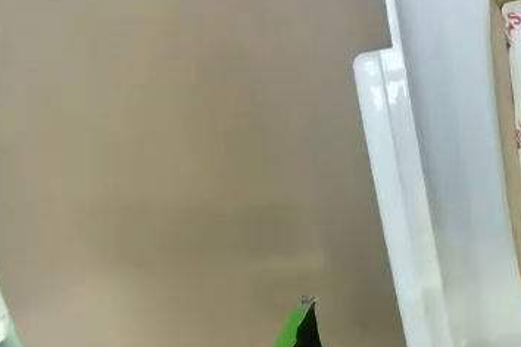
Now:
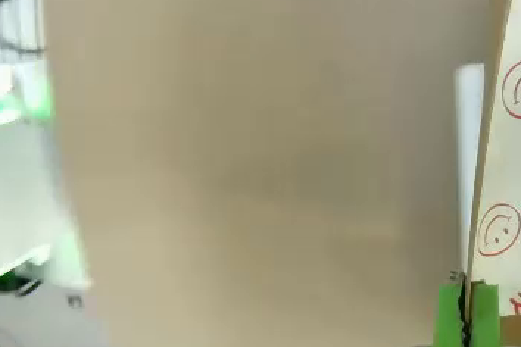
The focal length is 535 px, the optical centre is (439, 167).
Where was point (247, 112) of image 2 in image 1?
[145, 149]
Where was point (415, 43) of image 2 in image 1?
[309, 43]
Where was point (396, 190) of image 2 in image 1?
[314, 214]
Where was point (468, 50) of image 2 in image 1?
[369, 42]
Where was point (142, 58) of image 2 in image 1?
[37, 106]
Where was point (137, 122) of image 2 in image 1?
[42, 176]
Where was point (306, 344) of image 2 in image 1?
out of view
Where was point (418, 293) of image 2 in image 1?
[360, 328]
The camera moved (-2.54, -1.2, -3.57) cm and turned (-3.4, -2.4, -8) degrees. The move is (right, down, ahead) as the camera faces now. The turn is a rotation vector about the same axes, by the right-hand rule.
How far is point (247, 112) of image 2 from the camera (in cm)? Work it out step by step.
In image 1: (145, 149)
Lens distortion: too large to triangulate
Depth by eye ≈ 26.5 cm
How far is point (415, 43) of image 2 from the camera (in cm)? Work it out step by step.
In image 1: (309, 43)
Lens distortion: too large to triangulate
Depth by eye ≈ 24.9 cm
